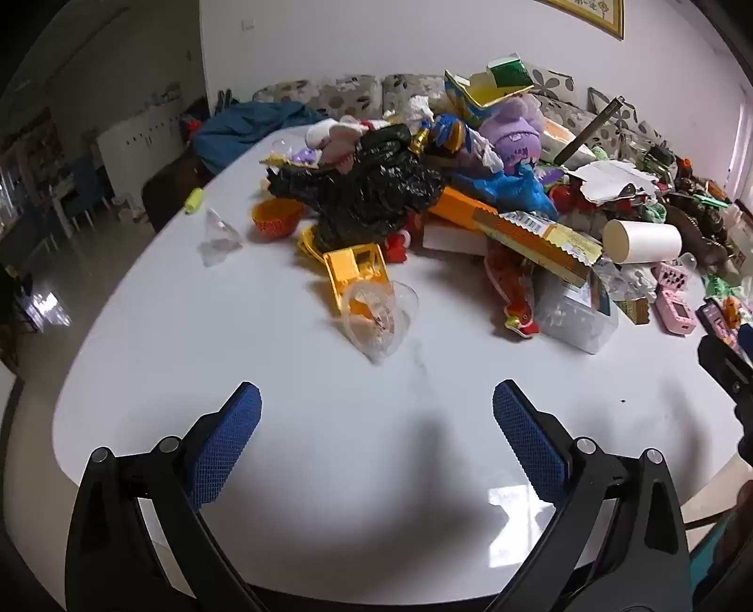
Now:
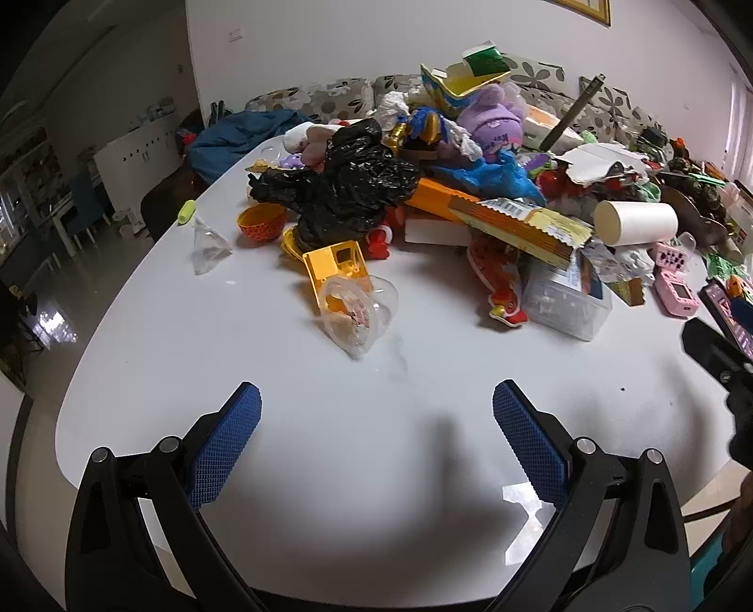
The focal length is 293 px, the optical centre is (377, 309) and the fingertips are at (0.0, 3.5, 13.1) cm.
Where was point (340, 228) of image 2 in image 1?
[365, 230]
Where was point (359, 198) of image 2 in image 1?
[386, 203]
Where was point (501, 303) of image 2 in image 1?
[516, 314]
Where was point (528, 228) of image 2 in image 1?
[548, 245]
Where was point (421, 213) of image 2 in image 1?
[442, 221]
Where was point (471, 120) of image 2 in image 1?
[494, 132]
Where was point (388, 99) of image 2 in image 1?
[413, 103]
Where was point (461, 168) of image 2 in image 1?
[481, 179]
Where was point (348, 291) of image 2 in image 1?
[374, 295]
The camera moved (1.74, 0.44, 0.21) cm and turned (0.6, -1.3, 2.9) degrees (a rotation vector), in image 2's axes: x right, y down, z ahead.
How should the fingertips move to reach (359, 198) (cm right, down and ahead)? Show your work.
In image 1: (386, 203)
Lens distortion: small
Corrected for the turn = (386, 203) rotated by (-0.6, 1.3, -2.9) degrees = (387, 206)
Shift in x = 387 − 359 = 28 px
Pixels from centre = 387 − 377 = 10 px
Depth = (focal length × move right − pixels from centre × move ahead) ÷ shift = (293 × 1.74 − 10 × 0.21) ÷ 28 = (509.82 − 2.1) ÷ 28 = 507.72 ÷ 28 = 18.1 cm
Right of the camera ≈ -1.2 cm
Down from the camera ≈ -7.2 cm
Offset = (right, down, depth) − fingertips = (-1.2, -7.2, 18.1) − (0.0, 3.5, 13.1) = (-1.2, -10.7, 5.0) cm
Would the fingertips close on that exact spot? no
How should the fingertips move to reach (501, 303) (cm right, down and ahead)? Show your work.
In image 1: (516, 314)
Lens distortion: too large to triangulate
Estimated depth ≈ 17.3 cm
Right of the camera ≈ 7.9 cm
Down from the camera ≈ -0.4 cm
Offset = (right, down, depth) − fingertips = (7.9, -0.4, 17.3) − (0.0, 3.5, 13.1) = (7.9, -3.9, 4.2) cm
Would the fingertips close on that exact spot? no
